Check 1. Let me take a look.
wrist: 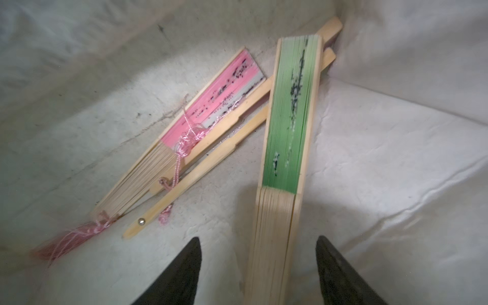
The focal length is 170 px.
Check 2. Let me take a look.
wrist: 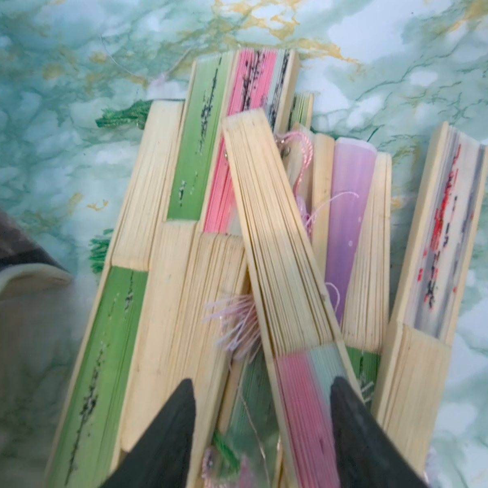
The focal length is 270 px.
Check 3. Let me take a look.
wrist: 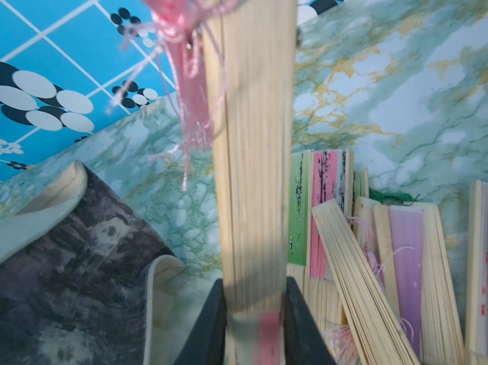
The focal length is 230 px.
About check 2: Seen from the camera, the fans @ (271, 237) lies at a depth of 12.9 cm.
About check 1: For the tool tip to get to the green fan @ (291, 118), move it 2.1 cm to the right, 6.0 cm up and 3.0 cm forward.
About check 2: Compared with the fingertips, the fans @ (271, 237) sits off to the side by 0.8 cm to the right.
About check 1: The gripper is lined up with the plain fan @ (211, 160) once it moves 2.9 cm to the left and 2.8 cm up.
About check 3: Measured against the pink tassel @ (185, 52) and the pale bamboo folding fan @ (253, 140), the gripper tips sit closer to the pale bamboo folding fan.
